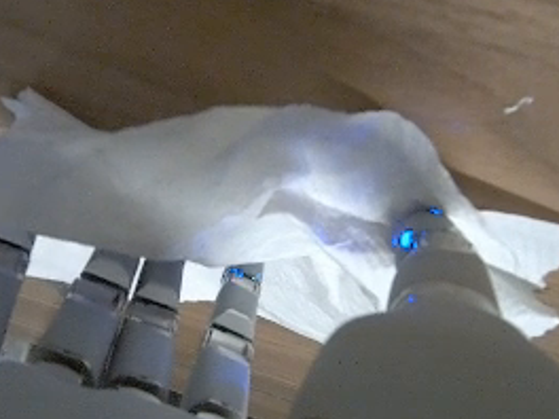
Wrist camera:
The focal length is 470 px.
In camera coordinates, the spot at pixel (265,53) has a depth of 9.7 cm.
The spot at pixel (195,9) has a depth from the camera of 9.3 cm.
The distance from the spot at pixel (170,20) to the spot at pixel (195,9) is 0.6 cm.
